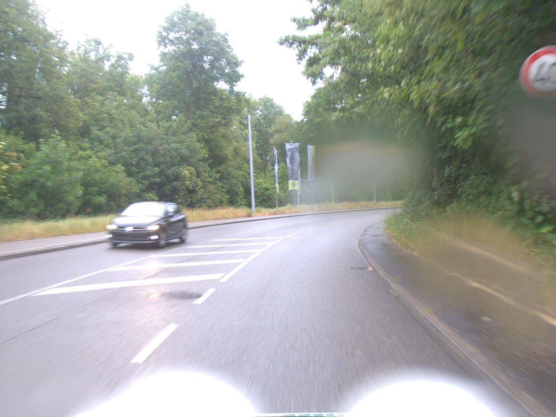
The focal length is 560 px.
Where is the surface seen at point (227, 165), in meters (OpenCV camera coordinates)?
(-5.10, -4.12, 57.08)

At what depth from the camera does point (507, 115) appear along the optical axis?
9.13 meters

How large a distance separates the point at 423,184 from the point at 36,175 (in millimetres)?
19562

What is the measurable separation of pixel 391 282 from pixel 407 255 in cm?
476

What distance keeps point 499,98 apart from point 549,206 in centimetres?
211

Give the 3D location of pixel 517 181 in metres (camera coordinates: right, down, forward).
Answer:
(4.80, -0.50, 11.08)

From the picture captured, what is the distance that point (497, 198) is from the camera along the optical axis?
11841 millimetres

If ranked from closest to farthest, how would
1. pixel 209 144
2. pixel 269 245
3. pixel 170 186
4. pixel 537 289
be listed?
1. pixel 537 289
2. pixel 269 245
3. pixel 170 186
4. pixel 209 144

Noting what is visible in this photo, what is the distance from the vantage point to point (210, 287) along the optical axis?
33.3ft

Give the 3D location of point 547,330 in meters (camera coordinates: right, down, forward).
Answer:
(3.03, 1.31, 6.24)

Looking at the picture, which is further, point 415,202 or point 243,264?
point 415,202

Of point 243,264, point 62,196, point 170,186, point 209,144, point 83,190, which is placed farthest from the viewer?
point 209,144

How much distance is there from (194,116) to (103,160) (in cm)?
1312

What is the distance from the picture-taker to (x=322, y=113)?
78.5 ft

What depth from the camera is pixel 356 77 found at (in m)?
13.9

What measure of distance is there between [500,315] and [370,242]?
1340cm

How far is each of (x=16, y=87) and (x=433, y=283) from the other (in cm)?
3302

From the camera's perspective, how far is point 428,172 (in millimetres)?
21599

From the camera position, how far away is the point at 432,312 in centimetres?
751

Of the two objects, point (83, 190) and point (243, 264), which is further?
point (83, 190)

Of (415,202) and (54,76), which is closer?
(415,202)

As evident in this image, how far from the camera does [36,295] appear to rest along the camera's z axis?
898 cm

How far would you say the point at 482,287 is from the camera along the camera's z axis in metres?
9.07
